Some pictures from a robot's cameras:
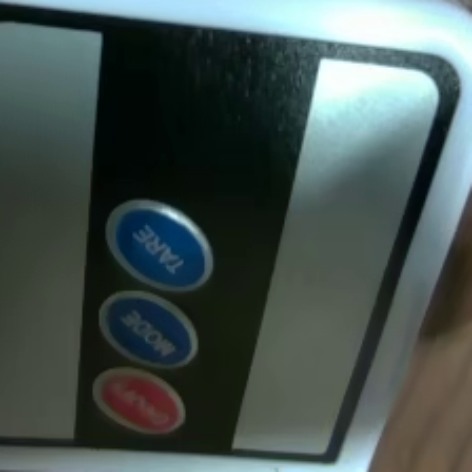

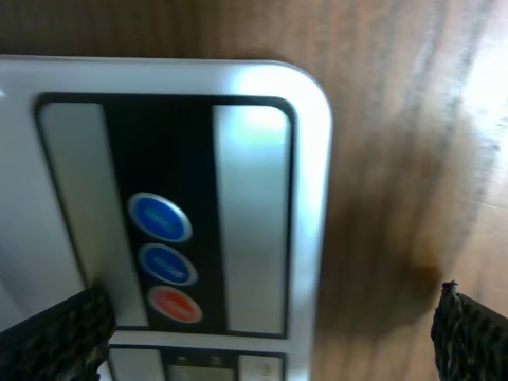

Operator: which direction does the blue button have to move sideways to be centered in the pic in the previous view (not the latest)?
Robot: Right
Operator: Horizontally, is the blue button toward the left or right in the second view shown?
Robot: Left
